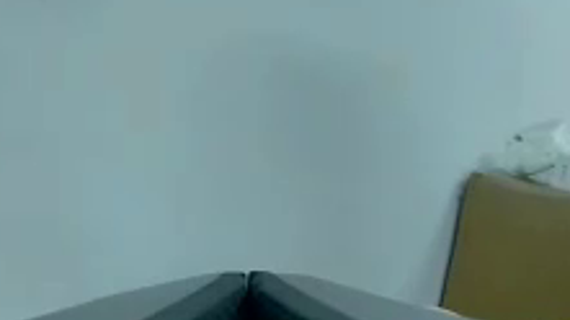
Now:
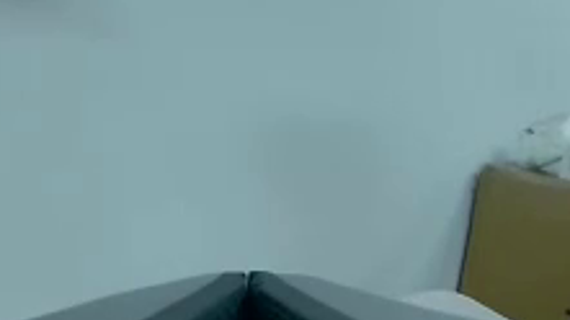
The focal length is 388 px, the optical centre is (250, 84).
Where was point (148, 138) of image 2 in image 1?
[111, 130]
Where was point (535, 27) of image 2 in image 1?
[524, 30]
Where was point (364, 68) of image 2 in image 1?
[352, 63]
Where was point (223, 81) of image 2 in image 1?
[197, 70]
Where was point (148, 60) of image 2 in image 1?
[114, 43]
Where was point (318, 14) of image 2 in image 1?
[305, 1]
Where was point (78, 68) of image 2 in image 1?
[34, 48]
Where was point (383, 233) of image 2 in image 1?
[366, 240]
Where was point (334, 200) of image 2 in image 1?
[315, 204]
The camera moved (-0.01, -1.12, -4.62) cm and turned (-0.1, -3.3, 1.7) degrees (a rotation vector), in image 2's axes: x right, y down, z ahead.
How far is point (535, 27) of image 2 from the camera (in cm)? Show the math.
In image 1: (524, 30)
Lens distortion: too large to triangulate
Depth by eye ≈ 81.0 cm
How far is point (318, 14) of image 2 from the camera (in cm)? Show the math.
In image 1: (305, 1)
Lens distortion: small
With the camera's turn undone = (305, 1) rotated by (0.1, 3.3, -1.7) degrees = (325, -2)
Disparity in y = -2 − 14 = -16 px
Pixels from centre = -2 − 84 = -86 px
Depth = (focal length × move down − pixels from centre × move ahead) ÷ disparity = (388 × (-1.12) − (-86) × (-4.62)) ÷ (-16) = (-434.56 − 397.32) ÷ (-16) = -831.88 ÷ (-16) = 52.0 cm
